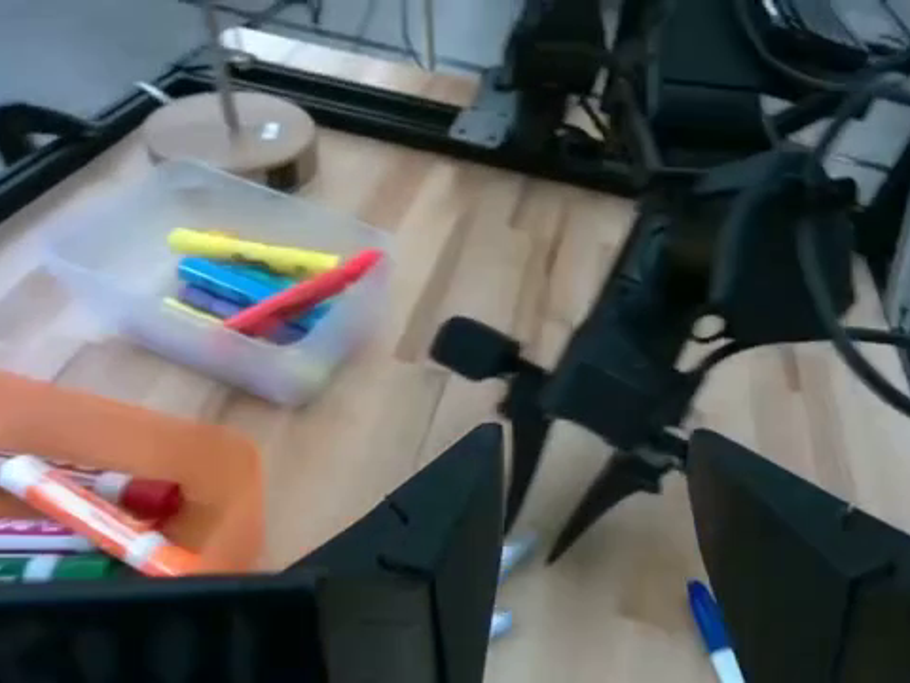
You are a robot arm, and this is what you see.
- the orange-and-white marker @ (122, 534) side relative to gripper (left/right): left
- the orange-and-white marker @ (122, 534) axial distance ahead of gripper (cm): 14.1
- fingers-to-orange-and-white marker @ (122, 534) vertical offset, tool frame (cm): 12.4 down
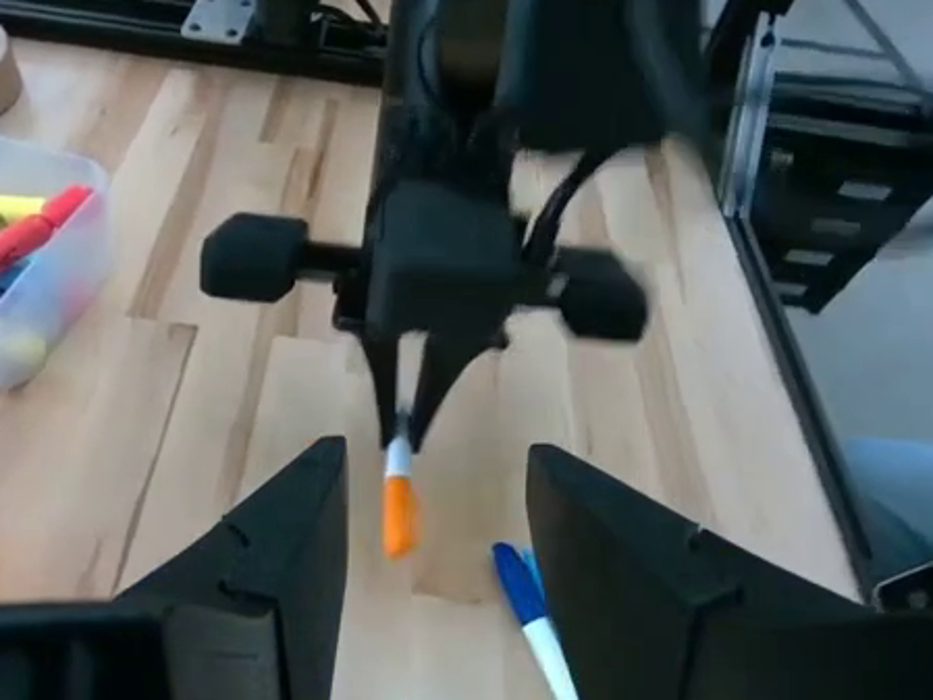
- the blue-capped marker @ (524, 595) side relative to gripper (left/right): right
- the orange-and-white marker @ (400, 489) axial distance ahead of gripper (cm): 16.9
- fingers-to-orange-and-white marker @ (400, 489) vertical offset, tool frame (cm): 10.6 down
